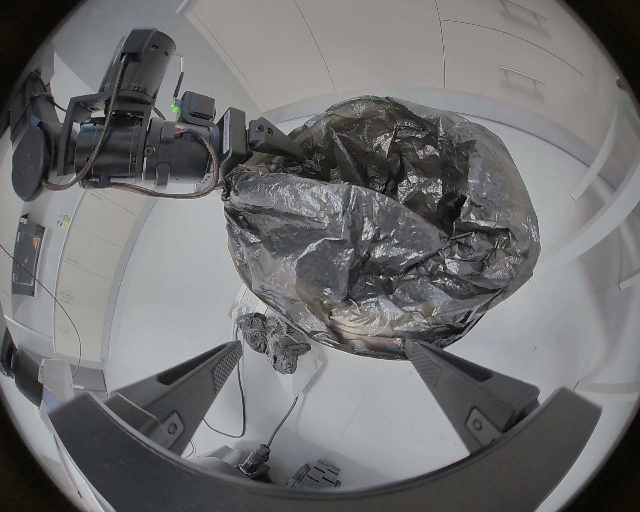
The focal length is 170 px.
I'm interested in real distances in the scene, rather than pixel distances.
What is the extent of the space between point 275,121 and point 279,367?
1064 millimetres

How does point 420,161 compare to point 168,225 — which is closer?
point 420,161

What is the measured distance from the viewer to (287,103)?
1.970 ft

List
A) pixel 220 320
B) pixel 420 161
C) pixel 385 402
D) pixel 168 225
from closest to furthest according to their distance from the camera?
pixel 420 161
pixel 385 402
pixel 220 320
pixel 168 225

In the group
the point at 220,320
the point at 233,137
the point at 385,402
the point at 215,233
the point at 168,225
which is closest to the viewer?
the point at 233,137

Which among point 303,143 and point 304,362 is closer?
point 303,143

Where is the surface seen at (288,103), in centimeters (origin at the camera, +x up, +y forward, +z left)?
(68.4, 60.0, 14.2)

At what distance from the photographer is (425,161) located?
0.168 m

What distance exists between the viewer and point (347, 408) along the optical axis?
249 millimetres

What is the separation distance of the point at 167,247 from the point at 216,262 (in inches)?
22.27

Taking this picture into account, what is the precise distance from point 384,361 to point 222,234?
0.624 metres

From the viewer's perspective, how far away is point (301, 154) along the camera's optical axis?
17.1cm

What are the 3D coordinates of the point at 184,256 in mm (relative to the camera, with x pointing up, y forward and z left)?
(1, 650, 613)

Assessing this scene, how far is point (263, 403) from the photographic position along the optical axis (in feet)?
0.998

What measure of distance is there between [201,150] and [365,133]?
0.565 ft

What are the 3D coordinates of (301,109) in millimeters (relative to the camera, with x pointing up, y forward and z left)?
(703, 665, 94)

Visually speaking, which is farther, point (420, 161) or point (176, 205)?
point (176, 205)

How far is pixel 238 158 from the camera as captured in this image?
0.386ft

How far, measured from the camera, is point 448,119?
0.348 ft

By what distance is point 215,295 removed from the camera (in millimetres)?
480

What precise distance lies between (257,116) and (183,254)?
29.78 inches

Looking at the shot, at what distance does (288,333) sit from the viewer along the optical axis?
11.42 inches

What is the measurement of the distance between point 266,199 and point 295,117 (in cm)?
91.1
